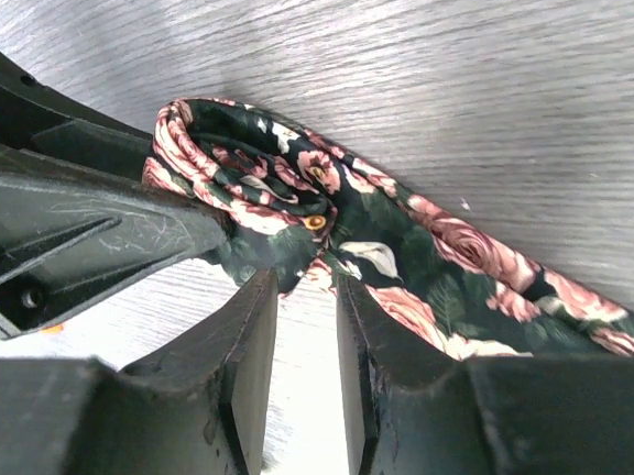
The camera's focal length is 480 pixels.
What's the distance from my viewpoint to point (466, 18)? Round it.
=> about 12 cm
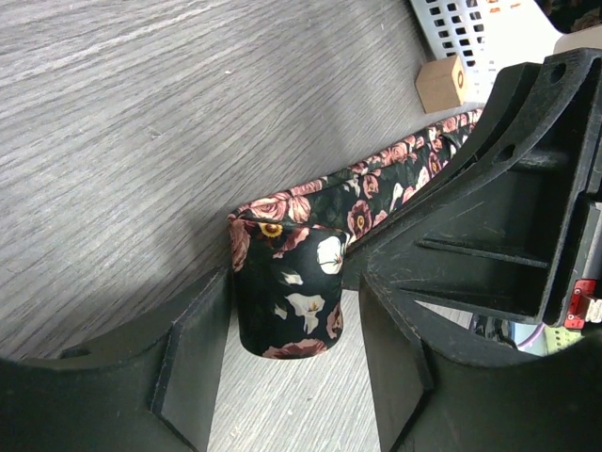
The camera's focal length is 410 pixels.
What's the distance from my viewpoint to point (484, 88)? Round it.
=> about 34 cm
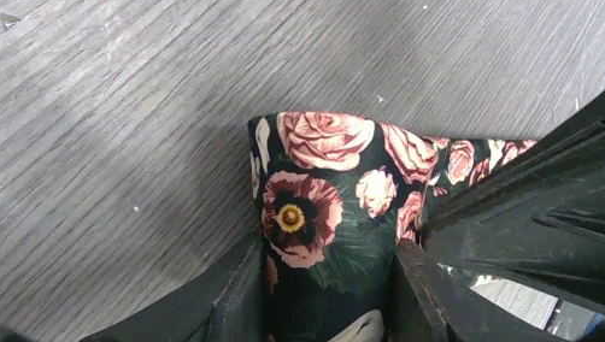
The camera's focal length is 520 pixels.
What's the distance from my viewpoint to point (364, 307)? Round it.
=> about 12 cm
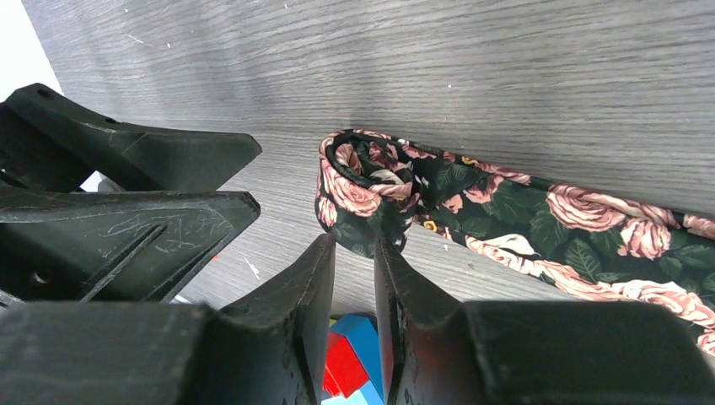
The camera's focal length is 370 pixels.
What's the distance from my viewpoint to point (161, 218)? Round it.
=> about 14 cm
